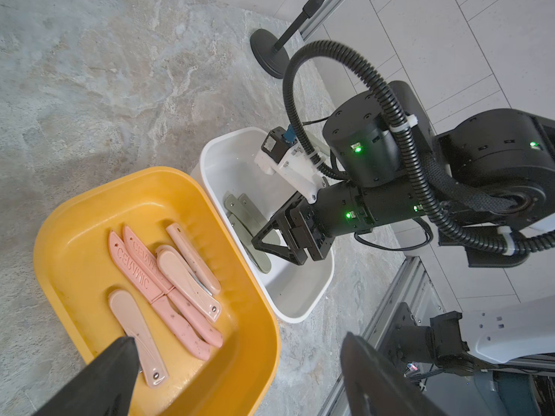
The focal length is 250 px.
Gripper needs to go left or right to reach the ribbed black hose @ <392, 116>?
right
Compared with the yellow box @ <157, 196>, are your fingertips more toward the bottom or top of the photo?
bottom
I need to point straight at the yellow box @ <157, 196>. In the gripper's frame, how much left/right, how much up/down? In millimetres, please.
left by 102 mm, then down by 45 mm
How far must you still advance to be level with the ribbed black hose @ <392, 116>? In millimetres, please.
113 mm
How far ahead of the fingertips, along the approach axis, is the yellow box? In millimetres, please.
205 mm
